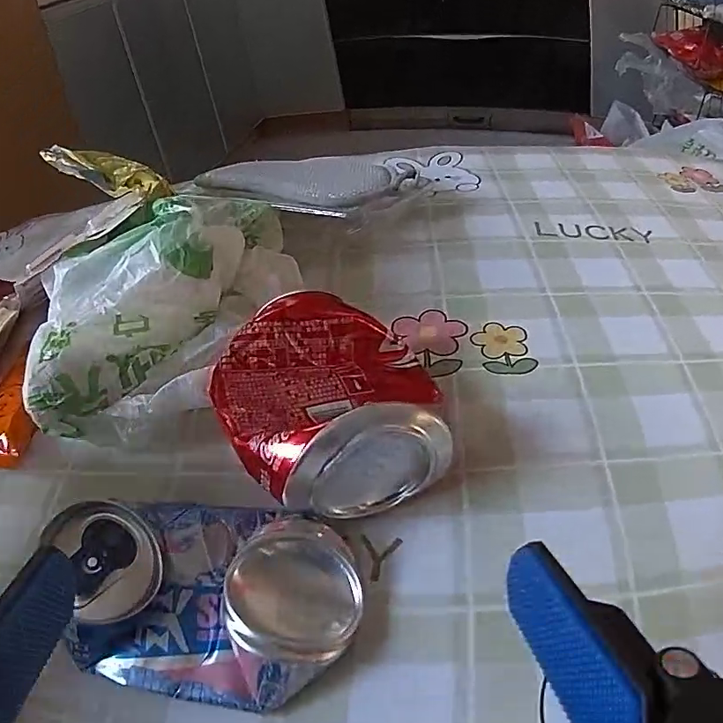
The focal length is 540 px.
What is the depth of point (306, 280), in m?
0.348
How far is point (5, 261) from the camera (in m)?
0.501
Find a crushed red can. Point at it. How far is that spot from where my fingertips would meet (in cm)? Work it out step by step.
Where the fingertips would meet: at (297, 549), depth ≈ 12.9 cm
Crushed red can: at (328, 410), depth ≈ 19.7 cm
Ahead = object depth - fingertip depth = 19.7 - 12.9 = 6.8 cm
Right of the fingertips ≈ 1.2 cm
Down from the fingertips ≈ -3.3 cm
Distance = √(ahead² + right² + down²) = √(6.8² + 1.2² + (-3.3)²) = 7.7 cm
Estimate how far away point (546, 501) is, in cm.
20.5
